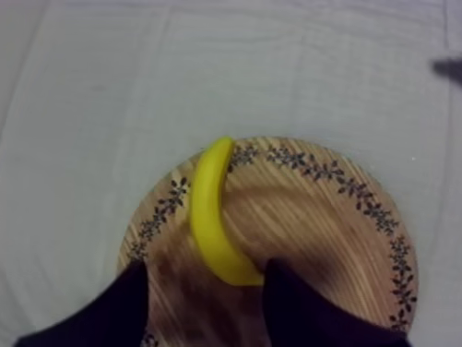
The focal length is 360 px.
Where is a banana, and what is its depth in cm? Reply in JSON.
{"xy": [211, 217], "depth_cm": 35.1}
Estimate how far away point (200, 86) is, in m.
0.40
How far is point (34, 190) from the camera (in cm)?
46.0
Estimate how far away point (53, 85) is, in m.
0.47
